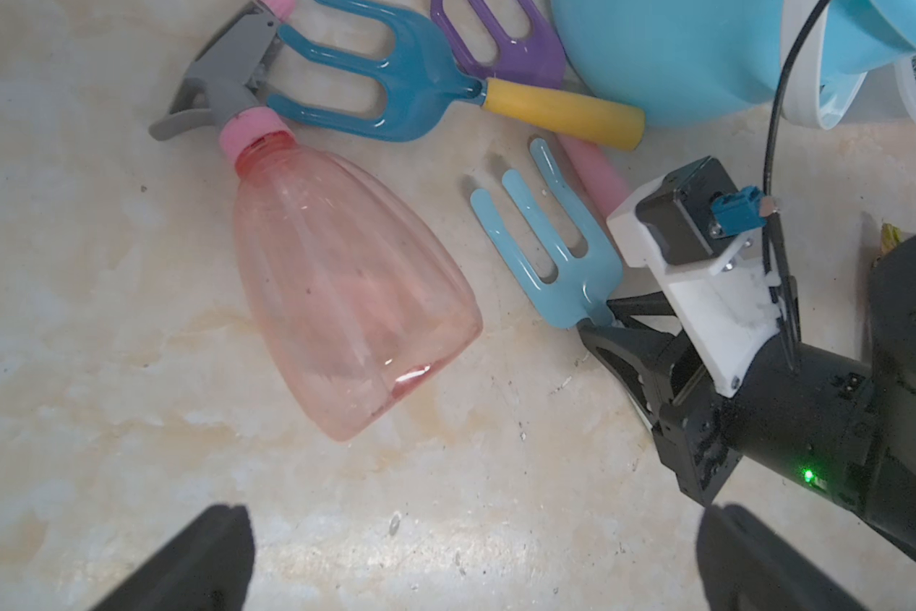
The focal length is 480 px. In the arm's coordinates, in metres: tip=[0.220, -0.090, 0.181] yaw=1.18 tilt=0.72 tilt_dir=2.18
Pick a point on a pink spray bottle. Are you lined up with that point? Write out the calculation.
Pink spray bottle: at (359, 294)
Spot straight below the gripper: (317, 386)
Error right in the image ≈ 0.001 m
Error up in the image ≈ 0.042 m
Image right, in the arm's axes = (cos(yaw), sin(yaw)) = (cos(1.18), sin(1.18)) = (0.381, 0.925)
Image up, in the arm's axes = (-sin(yaw), cos(yaw)) = (-0.925, 0.381)
Move = error right · image right + error up · image up = 0.001 · (0.381, 0.925) + 0.042 · (-0.925, 0.381) = (-0.038, 0.017) m
Target = tip + move = (0.220, -0.090) + (-0.038, 0.017) = (0.182, -0.073) m
Distance to move = √((-0.038)² + 0.017²) = 0.042 m
Lined up (within 0.02 m)? 0.042 ≥ 0.02, so no
